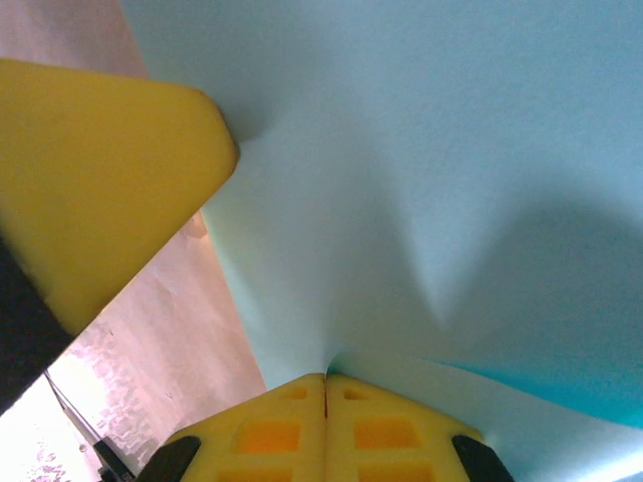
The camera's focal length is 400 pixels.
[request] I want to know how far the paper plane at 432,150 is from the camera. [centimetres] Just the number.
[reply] 5.5
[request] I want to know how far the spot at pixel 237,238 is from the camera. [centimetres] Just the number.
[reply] 9.6
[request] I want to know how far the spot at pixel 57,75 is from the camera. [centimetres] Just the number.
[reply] 4.8
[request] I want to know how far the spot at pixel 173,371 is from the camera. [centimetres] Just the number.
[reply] 17.0
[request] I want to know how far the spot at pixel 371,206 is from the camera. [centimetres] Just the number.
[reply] 6.6
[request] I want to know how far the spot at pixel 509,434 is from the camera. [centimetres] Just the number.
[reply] 6.5
